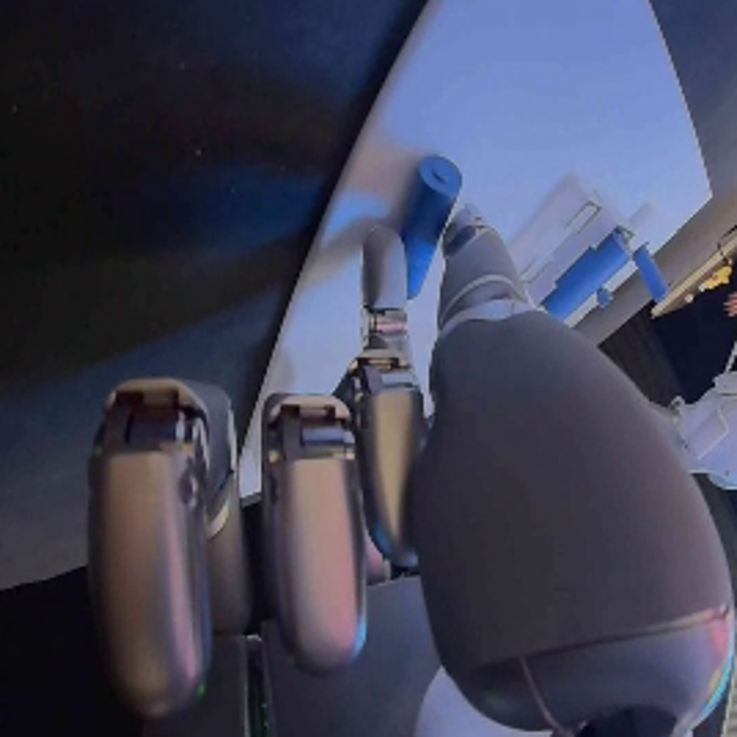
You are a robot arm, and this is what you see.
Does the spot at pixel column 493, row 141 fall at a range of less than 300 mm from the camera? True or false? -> True.
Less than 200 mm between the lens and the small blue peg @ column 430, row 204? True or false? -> True.
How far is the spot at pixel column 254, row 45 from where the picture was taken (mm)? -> ~69 mm.
